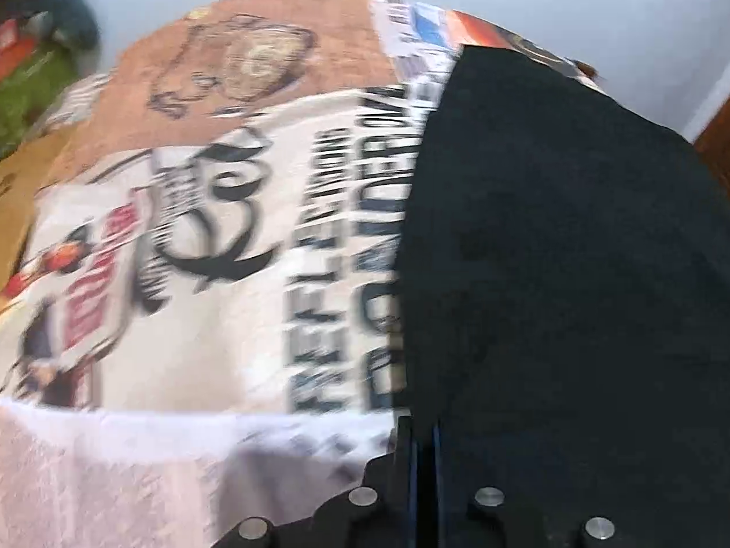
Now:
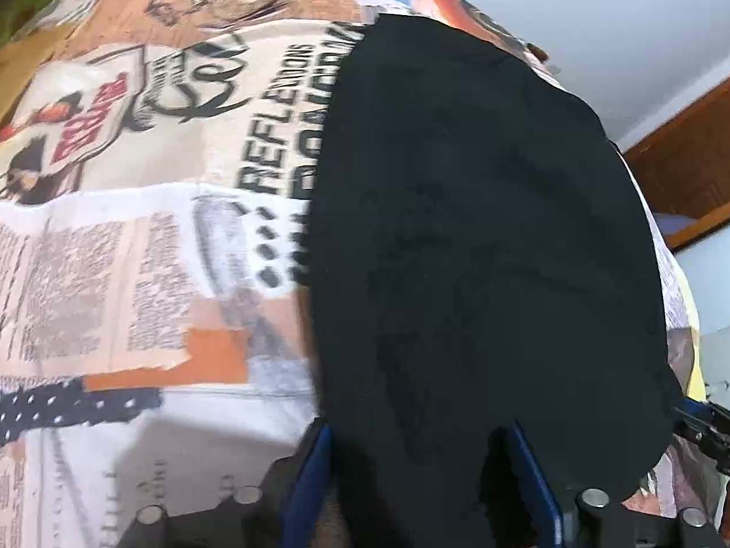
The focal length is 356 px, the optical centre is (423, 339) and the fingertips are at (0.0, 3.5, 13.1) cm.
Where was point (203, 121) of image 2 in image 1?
[224, 294]
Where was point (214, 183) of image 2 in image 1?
[261, 412]
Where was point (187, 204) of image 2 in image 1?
[235, 449]
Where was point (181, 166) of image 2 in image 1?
[210, 379]
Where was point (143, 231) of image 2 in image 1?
[192, 483]
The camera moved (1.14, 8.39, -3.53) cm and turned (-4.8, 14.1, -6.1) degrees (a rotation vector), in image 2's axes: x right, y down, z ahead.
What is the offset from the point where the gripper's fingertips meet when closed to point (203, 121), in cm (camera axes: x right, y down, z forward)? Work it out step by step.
Same point in image 1: (224, 294)
Lens distortion: too large to triangulate
Estimated depth ≈ 14.9 cm
Right of the camera ≈ -12.8 cm
Down from the camera ≈ -12.7 cm
Offset = (right, down, depth) - fingertips = (-12.8, -12.7, 14.9) - (0.0, 3.5, 13.1) = (-12.8, -16.2, 1.8) cm
Between the fingers? no
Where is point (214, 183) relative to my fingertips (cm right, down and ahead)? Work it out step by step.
Same point in image 1: (261, 412)
Lens distortion: too large to triangulate
Estimated depth ≈ 13.7 cm
Right of the camera ≈ -10.0 cm
Down from the camera ≈ -7.4 cm
Offset = (right, down, depth) - fingertips = (-10.0, -7.4, 13.7) - (0.0, 3.5, 13.1) = (-10.0, -10.9, 0.6) cm
Between the fingers? no
